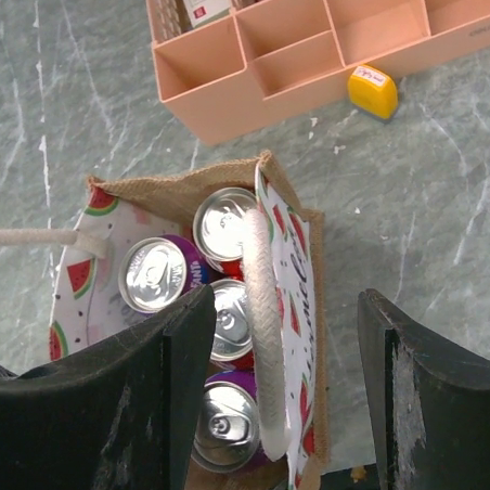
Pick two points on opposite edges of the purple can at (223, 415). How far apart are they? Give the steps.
True size ≈ 5.9 cm
Opposite edges: (216, 374), (233, 471)
Apparent size = sqrt((233 - 216)^2 + (471 - 374)^2) = 98 px
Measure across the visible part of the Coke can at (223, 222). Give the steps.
True size ≈ 5.8 cm
Opposite edges: (214, 268), (230, 187)
Apparent size = sqrt((230 - 214)^2 + (268 - 187)^2) = 83 px
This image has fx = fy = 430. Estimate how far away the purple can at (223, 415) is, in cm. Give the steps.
Distance = focal length * true size / apparent size = 430 * 5.9 / 98 = 25.9 cm
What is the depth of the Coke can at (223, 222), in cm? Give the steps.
Distance = focal length * true size / apparent size = 430 * 5.8 / 83 = 30.0 cm
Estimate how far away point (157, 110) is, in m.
0.485
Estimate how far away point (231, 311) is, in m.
0.281
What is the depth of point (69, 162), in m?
0.500
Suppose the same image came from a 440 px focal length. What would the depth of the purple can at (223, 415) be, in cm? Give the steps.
Distance = focal length * true size / apparent size = 440 * 5.9 / 98 = 26.5 cm
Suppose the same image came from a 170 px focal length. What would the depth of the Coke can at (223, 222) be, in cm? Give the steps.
Distance = focal length * true size / apparent size = 170 * 5.8 / 83 = 11.9 cm
